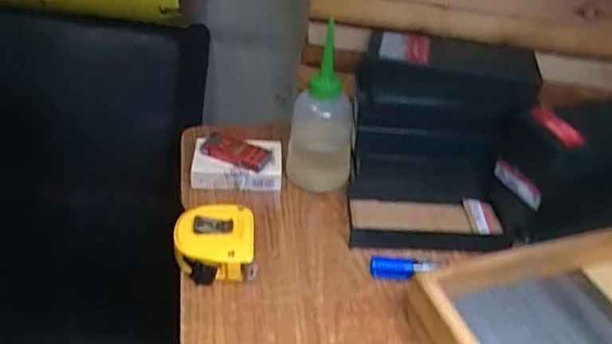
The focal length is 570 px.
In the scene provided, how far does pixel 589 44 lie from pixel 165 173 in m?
0.577

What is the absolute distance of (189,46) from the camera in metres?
0.765

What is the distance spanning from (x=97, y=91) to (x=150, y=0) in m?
0.200

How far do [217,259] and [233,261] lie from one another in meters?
0.013

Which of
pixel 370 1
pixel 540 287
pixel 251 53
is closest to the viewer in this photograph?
pixel 540 287

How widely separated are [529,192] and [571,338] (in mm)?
123

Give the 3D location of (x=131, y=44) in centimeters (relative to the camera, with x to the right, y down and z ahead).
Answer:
(-23.8, -17.5, 77.5)

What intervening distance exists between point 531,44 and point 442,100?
4.45 inches

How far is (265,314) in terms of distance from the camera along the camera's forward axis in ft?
1.476

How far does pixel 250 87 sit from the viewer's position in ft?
2.891

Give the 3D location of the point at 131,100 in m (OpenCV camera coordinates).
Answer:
(-0.266, -0.108, 0.863)

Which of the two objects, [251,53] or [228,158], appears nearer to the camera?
[228,158]

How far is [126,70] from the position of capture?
2.672ft

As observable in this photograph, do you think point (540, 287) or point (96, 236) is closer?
point (540, 287)

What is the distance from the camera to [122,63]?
2.634 ft

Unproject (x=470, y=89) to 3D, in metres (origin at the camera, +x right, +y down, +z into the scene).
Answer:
(0.144, -0.072, 0.498)

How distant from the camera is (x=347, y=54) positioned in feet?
1.897

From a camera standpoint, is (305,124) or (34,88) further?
(34,88)

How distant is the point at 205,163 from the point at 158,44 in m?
0.277

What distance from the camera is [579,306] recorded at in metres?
0.432

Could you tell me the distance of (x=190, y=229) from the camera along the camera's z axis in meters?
0.480

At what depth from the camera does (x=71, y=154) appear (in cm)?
90.4

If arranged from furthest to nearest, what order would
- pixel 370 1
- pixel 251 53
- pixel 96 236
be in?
pixel 96 236 → pixel 251 53 → pixel 370 1
